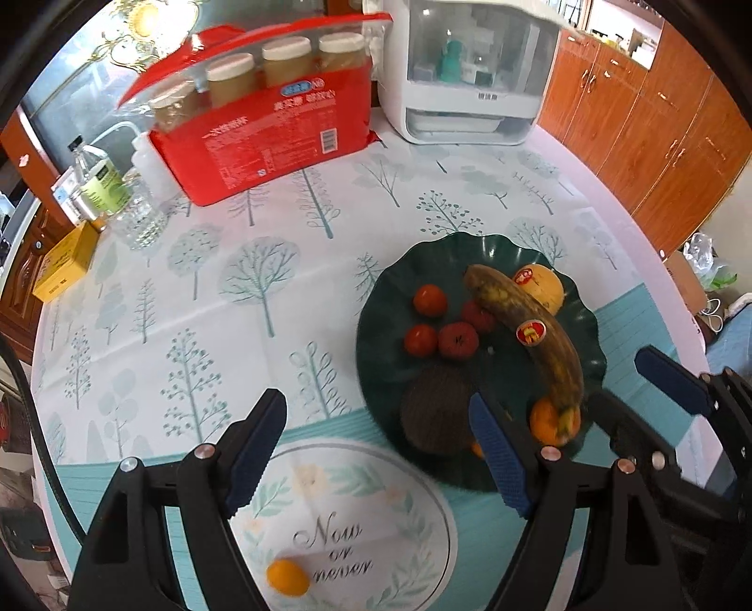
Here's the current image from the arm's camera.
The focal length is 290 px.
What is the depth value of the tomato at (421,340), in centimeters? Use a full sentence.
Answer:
The distance from the camera to the tomato at (421,340) is 23.1 cm.
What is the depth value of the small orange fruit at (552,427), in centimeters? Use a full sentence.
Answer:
The distance from the camera to the small orange fruit at (552,427) is 18.2 cm.
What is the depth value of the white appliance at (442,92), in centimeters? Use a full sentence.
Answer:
The distance from the camera to the white appliance at (442,92) is 28.8 cm.
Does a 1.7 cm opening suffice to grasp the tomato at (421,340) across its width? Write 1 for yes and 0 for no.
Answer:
0
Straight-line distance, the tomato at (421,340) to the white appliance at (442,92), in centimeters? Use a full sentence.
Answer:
The estimated distance from the white appliance at (442,92) to the tomato at (421,340) is 32.7 cm.
